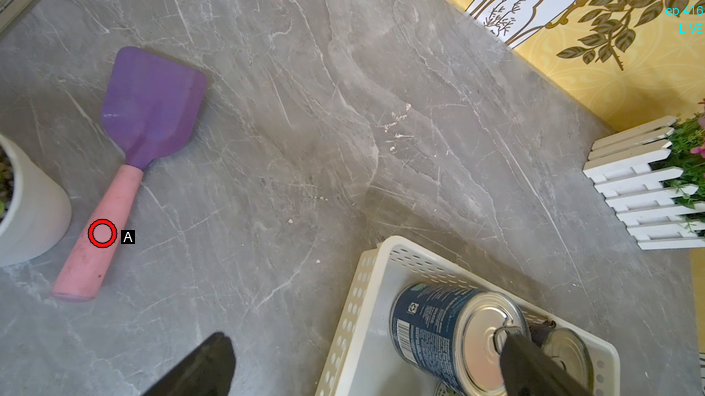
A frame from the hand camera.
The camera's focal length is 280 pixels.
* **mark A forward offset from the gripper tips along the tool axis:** 12 centimeters.
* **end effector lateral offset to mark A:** Left 20 centimeters.
